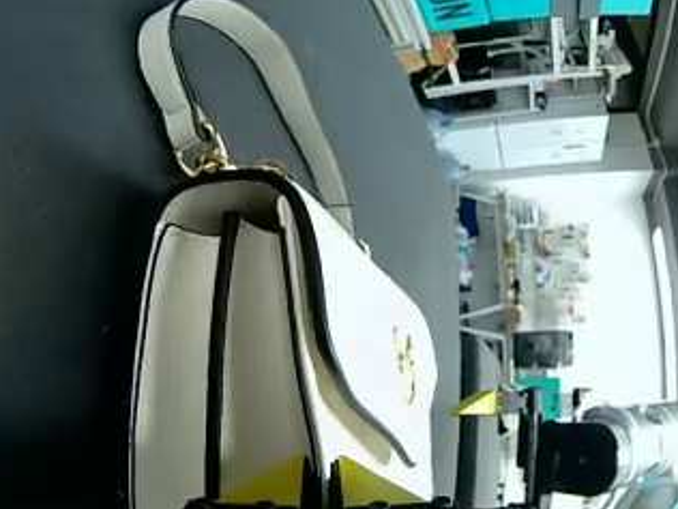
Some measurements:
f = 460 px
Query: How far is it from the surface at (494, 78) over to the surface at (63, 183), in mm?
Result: Best guess: 4178 mm.
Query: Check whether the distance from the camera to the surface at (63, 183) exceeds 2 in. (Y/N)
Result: Y
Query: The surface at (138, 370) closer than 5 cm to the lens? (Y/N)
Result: N
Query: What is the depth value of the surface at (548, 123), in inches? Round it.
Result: Roughly 160 in.
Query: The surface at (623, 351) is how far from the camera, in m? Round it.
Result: Maybe 4.40 m.
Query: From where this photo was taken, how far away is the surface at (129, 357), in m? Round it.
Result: The camera is 0.12 m from the surface at (129, 357).
